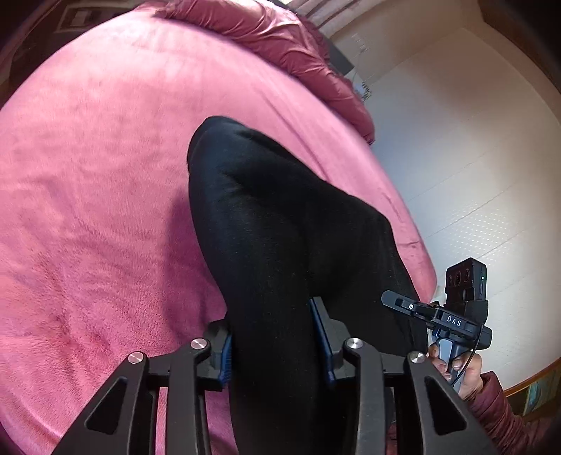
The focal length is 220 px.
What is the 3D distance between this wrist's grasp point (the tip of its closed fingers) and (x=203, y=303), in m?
0.05

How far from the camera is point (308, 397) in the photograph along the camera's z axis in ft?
0.25

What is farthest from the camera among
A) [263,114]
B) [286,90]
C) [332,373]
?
[286,90]

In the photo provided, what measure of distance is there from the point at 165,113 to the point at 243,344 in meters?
0.26

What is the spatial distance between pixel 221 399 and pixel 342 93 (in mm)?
1400

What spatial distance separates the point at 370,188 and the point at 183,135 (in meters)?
0.61

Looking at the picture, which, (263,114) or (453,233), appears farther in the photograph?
(453,233)

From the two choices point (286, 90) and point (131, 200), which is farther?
point (286, 90)

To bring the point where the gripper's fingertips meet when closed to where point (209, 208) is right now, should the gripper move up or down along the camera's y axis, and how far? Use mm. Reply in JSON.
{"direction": "up", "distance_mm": 52}

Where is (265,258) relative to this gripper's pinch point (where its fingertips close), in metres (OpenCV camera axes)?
(-0.005, -0.028, -0.031)

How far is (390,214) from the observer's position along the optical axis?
2.333 feet

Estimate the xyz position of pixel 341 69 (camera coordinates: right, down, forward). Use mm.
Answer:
(630, -1671, 1485)

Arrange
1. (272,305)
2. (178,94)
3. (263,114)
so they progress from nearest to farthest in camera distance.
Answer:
(272,305) < (178,94) < (263,114)

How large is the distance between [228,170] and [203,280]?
0.08 metres

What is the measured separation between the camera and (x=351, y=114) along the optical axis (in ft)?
3.76

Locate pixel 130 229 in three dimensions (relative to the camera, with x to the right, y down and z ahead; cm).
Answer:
(-10.0, -1.0, 12.3)

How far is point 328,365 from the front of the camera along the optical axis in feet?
0.23

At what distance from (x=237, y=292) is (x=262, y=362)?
0.03 metres

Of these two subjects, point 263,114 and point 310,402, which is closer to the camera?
point 310,402

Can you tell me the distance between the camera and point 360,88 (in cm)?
173.9

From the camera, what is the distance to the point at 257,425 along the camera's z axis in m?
0.07

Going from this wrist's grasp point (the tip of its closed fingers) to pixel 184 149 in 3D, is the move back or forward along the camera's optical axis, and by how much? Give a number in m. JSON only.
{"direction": "forward", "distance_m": 0.060}

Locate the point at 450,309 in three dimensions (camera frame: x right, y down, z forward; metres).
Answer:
(0.240, 0.091, 0.213)

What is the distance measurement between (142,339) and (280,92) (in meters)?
0.66

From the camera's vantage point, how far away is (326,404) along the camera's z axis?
0.07 metres

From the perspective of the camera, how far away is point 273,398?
0.07m

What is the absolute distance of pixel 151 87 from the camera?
0.649 ft
